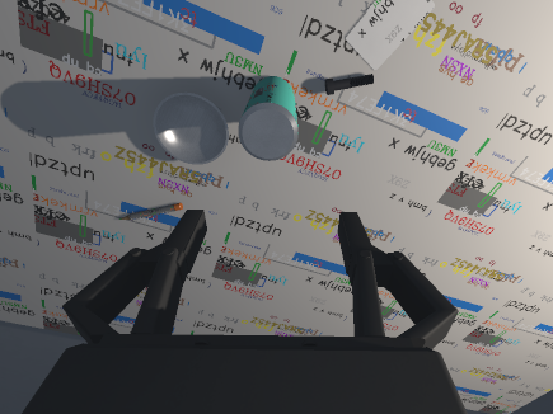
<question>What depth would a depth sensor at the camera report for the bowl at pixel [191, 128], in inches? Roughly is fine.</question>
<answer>15 inches</answer>
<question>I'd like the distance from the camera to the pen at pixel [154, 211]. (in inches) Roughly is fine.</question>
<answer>18 inches</answer>
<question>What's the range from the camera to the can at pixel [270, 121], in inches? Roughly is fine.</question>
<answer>10 inches</answer>
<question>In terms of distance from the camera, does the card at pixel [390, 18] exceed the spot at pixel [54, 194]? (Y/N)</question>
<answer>N</answer>
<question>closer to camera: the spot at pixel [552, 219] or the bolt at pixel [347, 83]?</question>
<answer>The bolt at pixel [347, 83]</answer>
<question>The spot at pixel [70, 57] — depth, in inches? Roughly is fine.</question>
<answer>14 inches</answer>
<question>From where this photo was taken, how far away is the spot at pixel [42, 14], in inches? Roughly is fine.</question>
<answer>13 inches</answer>
